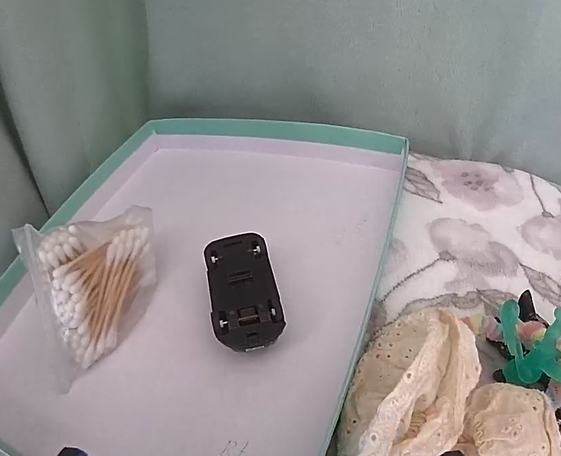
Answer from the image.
Prompt: Distance from the spot at pixel [182, 444] to the spot at pixel [328, 152] (cm)?
Response: 24.4

Prompt: Distance from the spot at pixel [549, 308] to the spot at pixel [173, 372] (cm)?
Response: 22.5

Prompt: Distance from the spot at pixel [161, 149] to the spot at pixel [355, 243] (cm)?
Response: 21.8

Prompt: I'd like the distance from the camera to the spot at pixel [173, 372]. [cm]
Response: 20.3

